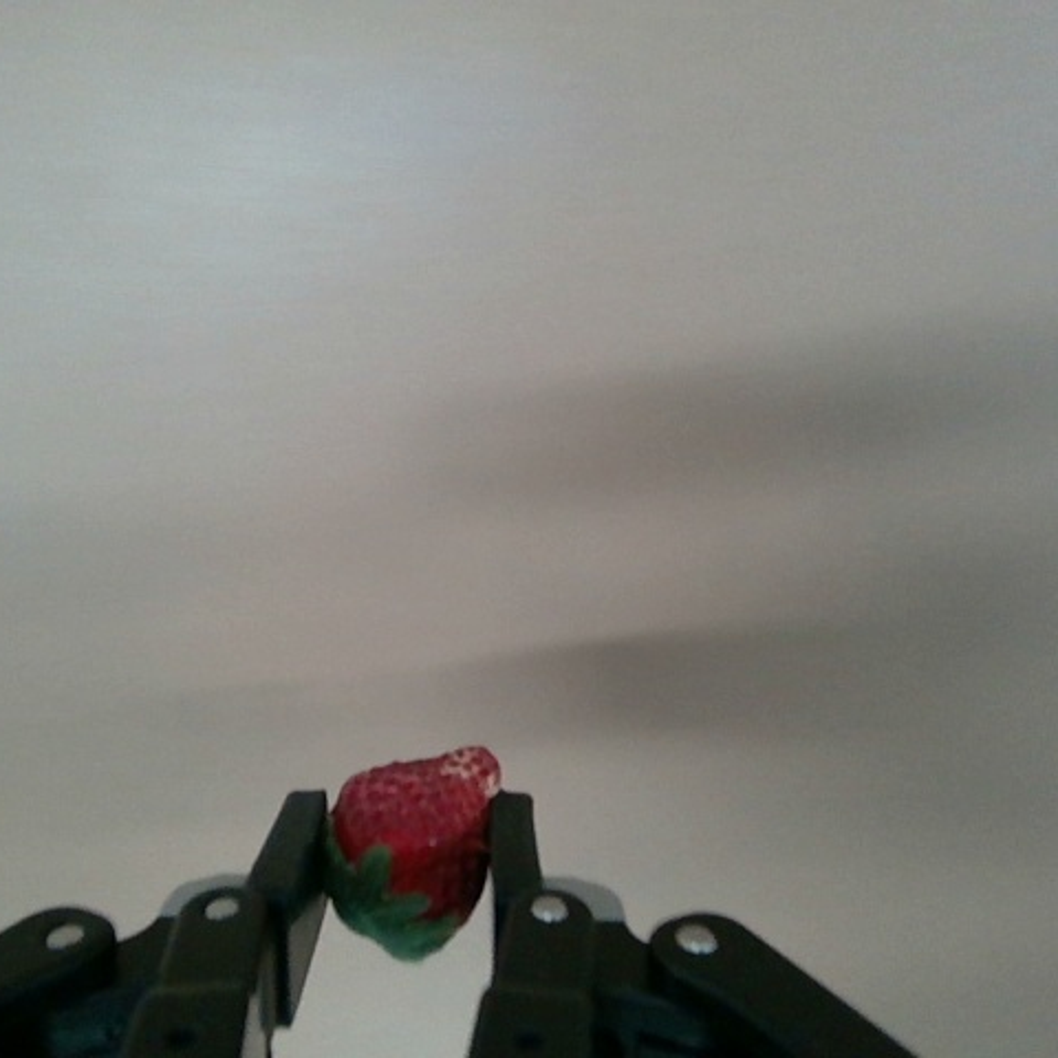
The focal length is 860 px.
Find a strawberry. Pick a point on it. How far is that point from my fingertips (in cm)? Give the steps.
Where the fingertips would meet: pixel (412, 843), depth ~ 16.4 cm
Strawberry: pixel (406, 845), depth ~ 14.0 cm
Ahead = object depth - fingertip depth = 14.0 - 16.4 = -2.4 cm
Right of the fingertips ~ 0.1 cm
Down from the fingertips ~ -0.8 cm
Straight-line distance = sqrt(ahead**2 + right**2 + down**2) = sqrt((-2.4)**2 + 0.1**2 + (-0.8)**2) = 2.5 cm
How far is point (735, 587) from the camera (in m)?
0.245
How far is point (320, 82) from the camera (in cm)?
22.0
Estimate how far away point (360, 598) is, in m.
0.258
